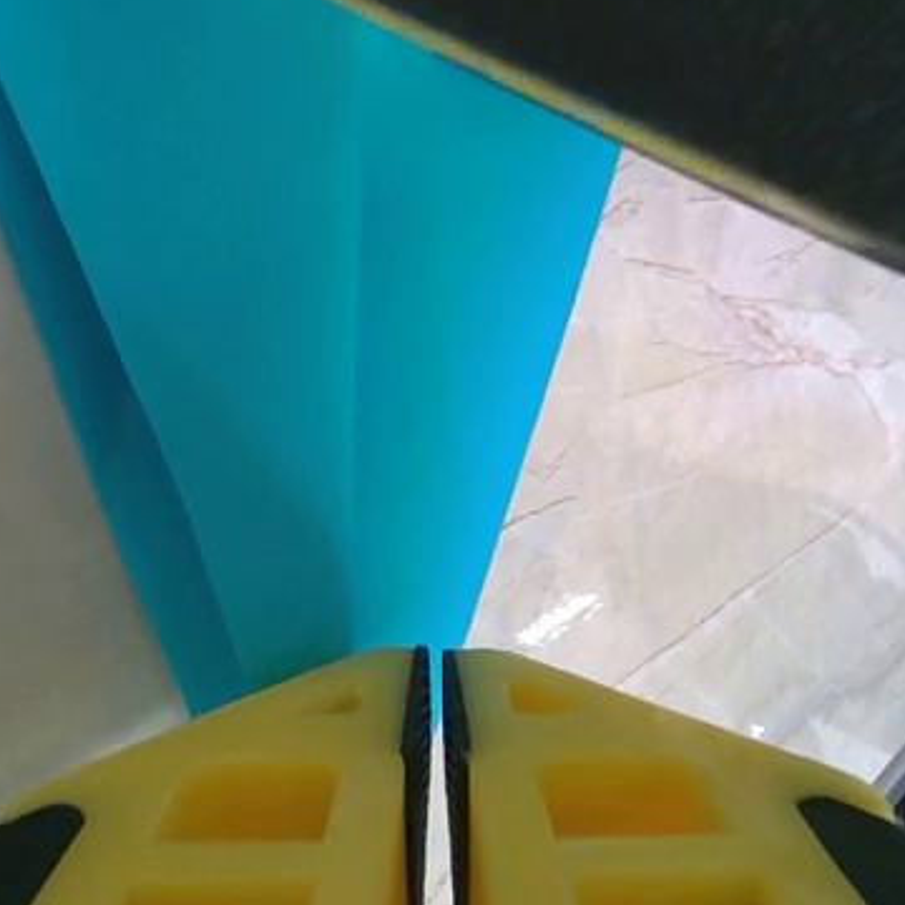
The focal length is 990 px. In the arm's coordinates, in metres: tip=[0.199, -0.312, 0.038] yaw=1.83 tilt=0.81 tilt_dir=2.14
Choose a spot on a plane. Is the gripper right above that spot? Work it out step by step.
Plane: at (318, 297)
Going straight down, the gripper lands at: (307, 622)
Error right in the image ≈ 0.002 m
Error up in the image ≈ 0.036 m
Image right, in the arm's axes = (cos(yaw), sin(yaw)) = (cos(1.83), sin(1.83)) = (-0.256, 0.967)
Image up, in the arm's axes = (-sin(yaw), cos(yaw)) = (-0.967, -0.256)
Move = error right · image right + error up · image up = 0.002 · (-0.256, 0.967) + 0.036 · (-0.967, -0.256) = (-0.035, -0.007) m
New position = tip + move = (0.199, -0.312) + (-0.035, -0.007) = (0.164, -0.319) m
Distance to move = √((-0.035)² + (-0.007)²) = 0.036 m
Lined up (within 0.02 m)? 0.036 ≥ 0.02, so no
